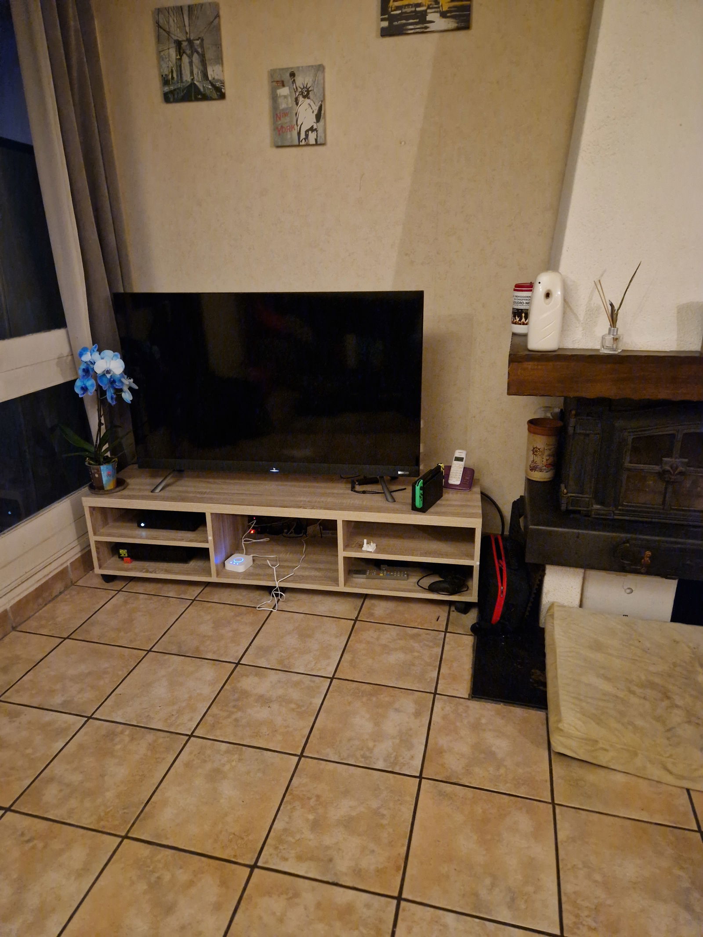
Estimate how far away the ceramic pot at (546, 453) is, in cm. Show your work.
Edge pixels: (545, 417), (542, 481)
Physical size parallel to the image plane: about 26.0 cm
Size in pixels = sqrt((545 - 542)^2 + (481 - 417)^2) = 64 px
Focal length: about 620 px
Depth = focal length * physical size / size in pixels = 620 * 26.0 / 64 = 251.9 cm
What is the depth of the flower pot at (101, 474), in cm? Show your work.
Edge pixels: (86, 459), (115, 487)
Physical size parallel to the image plane: about 16.9 cm
Size in pixels = sqrt((115 - 86)^2 + (487 - 459)^2) = 40 px
Depth = focal length * physical size / size in pixels = 620 * 16.9 / 40 = 261.9 cm
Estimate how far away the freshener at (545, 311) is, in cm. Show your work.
Edge pixels: (550, 271), (542, 351)
Physical size parallel to the image plane: about 23.2 cm
Size in pixels = sqrt((550 - 542)^2 + (351 - 271)^2) = 80 px
Depth = focal length * physical size / size in pixels = 620 * 23.2 / 80 = 179.8 cm
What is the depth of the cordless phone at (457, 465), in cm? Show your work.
Edge pixels: (460, 449), (453, 485)
Physical size parallel to the image plane: about 15.3 cm
Size in pixels = sqrt((460 - 453)^2 + (485 - 449)^2) = 37 px
Depth = focal length * physical size / size in pixels = 620 * 15.3 / 37 = 256.4 cm
